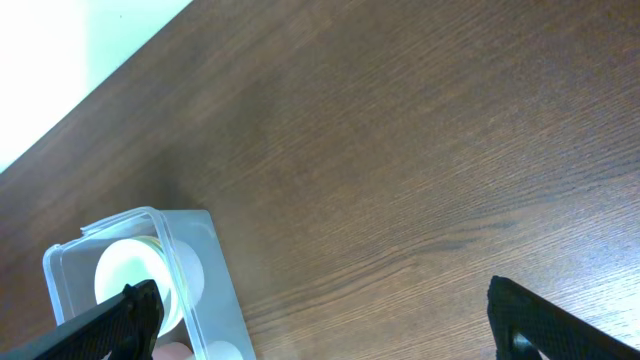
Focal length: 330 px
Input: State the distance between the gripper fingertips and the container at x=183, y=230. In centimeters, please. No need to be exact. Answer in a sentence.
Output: The gap from the gripper tips to the container at x=183, y=230 is around 30 centimeters.
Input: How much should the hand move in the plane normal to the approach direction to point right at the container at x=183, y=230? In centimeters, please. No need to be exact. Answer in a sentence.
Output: To center the container at x=183, y=230 on the tool axis, the gripper moves 15 centimeters to the left and 13 centimeters down.
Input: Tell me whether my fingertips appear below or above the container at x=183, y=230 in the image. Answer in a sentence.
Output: In the image, the fingertips are below the container at x=183, y=230.
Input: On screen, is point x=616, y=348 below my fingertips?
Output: Yes.
